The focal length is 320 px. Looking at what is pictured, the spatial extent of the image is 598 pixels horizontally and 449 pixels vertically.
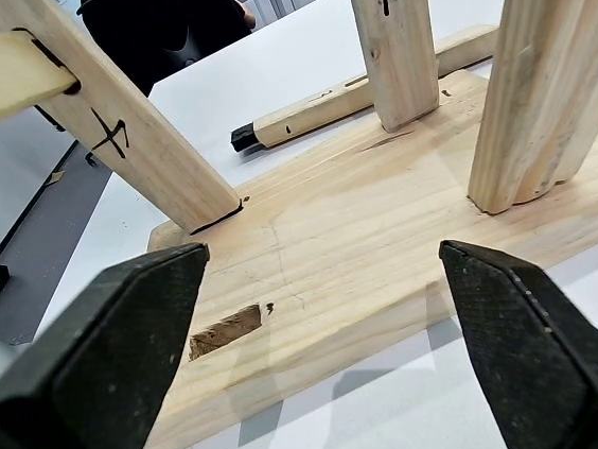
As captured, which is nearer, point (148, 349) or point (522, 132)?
point (148, 349)

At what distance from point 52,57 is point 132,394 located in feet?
0.56

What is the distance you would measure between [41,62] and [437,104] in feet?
0.71

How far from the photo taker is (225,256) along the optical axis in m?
0.19

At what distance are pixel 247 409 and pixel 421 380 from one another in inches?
2.89

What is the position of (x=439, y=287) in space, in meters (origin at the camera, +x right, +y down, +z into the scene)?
(0.055, 0.024, 0.123)

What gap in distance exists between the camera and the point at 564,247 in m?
0.12

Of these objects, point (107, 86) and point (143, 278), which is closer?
point (143, 278)

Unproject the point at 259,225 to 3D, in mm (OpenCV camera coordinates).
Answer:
(-24, 1, 199)

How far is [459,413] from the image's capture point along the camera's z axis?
0.349 feet

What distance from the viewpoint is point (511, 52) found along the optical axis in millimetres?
97

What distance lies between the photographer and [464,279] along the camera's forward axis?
85mm

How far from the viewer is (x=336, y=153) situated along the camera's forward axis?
22.2cm

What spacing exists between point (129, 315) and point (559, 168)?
0.15 meters

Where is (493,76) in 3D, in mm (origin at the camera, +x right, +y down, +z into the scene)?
(65, -49, 107)

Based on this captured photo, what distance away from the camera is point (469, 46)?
0.26 m

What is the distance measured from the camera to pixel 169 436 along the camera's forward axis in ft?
0.45

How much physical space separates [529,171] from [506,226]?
0.02 meters

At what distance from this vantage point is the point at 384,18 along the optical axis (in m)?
0.18

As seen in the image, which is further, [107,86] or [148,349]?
[107,86]

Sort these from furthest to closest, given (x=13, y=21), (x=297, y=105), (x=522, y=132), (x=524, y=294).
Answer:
(x=297, y=105), (x=13, y=21), (x=522, y=132), (x=524, y=294)

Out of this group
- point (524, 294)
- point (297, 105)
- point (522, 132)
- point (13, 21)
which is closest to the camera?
point (524, 294)

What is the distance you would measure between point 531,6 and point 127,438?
0.14 meters
